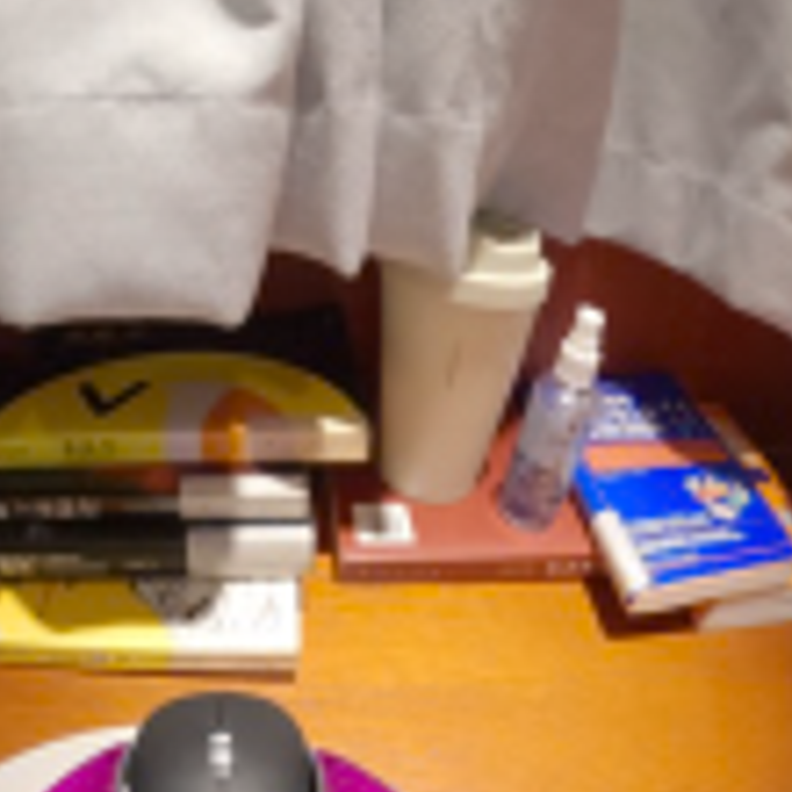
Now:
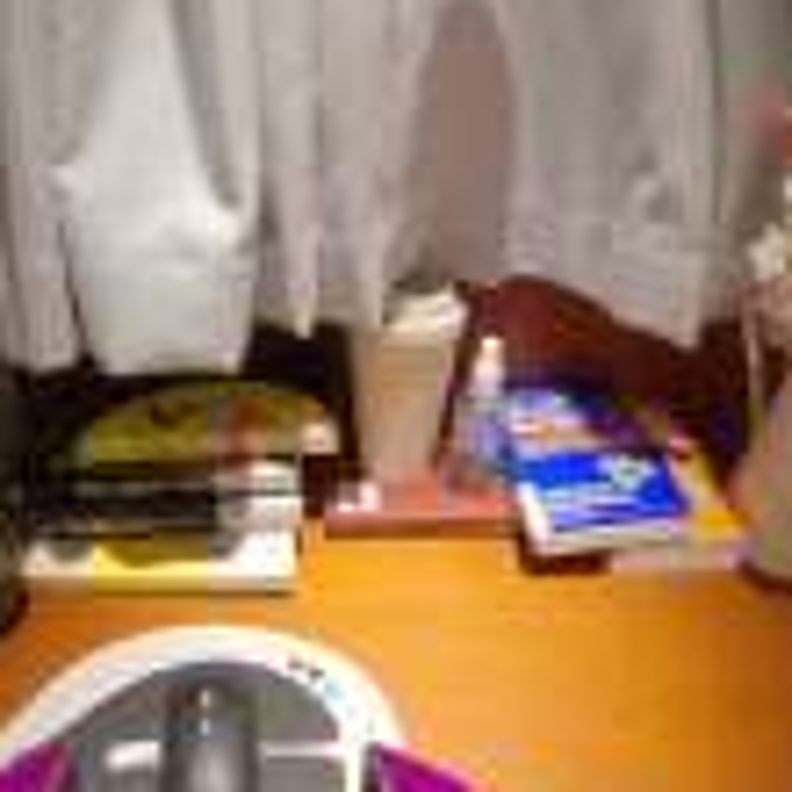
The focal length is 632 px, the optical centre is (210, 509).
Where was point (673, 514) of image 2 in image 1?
[778, 555]
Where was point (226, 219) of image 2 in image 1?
[241, 42]
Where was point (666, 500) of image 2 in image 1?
[768, 536]
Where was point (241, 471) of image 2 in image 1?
[220, 487]
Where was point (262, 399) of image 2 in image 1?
[253, 379]
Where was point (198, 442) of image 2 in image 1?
[154, 441]
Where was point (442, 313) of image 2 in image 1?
[527, 266]
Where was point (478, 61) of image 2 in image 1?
out of view
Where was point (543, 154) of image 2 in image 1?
[627, 88]
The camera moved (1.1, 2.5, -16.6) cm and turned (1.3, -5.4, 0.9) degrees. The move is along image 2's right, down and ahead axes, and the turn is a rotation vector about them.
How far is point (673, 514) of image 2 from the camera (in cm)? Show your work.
In image 1: (778, 555)
Lens distortion: too large to triangulate
Estimated depth ≈ 39.0 cm
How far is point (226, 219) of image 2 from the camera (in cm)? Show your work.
In image 1: (241, 42)
Lens distortion: too large to triangulate
Estimated depth ≈ 30.6 cm
